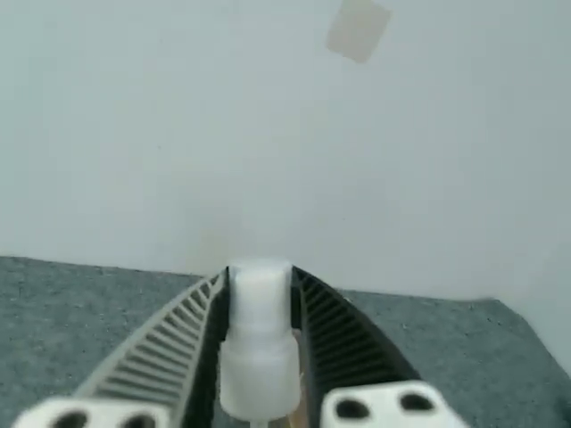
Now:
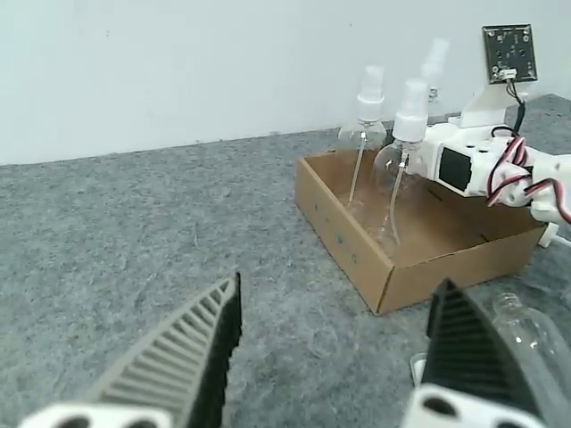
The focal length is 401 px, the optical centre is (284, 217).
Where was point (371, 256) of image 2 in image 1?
out of view
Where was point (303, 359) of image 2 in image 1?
out of view
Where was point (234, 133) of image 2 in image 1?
hidden
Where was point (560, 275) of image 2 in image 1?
out of view
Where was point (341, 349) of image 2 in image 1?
out of view
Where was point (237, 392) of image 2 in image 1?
out of view
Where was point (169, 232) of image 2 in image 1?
hidden
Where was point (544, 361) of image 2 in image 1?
out of view
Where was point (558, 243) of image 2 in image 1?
out of view
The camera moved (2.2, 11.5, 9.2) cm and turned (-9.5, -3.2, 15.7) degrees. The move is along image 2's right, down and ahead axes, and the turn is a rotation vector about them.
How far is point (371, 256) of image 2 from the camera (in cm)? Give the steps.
Match in image 1: out of view, so can't triangulate
Depth ≈ 31.1 cm
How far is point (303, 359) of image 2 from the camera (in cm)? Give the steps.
Match in image 1: out of view, so can't triangulate
Depth ≈ 29.2 cm
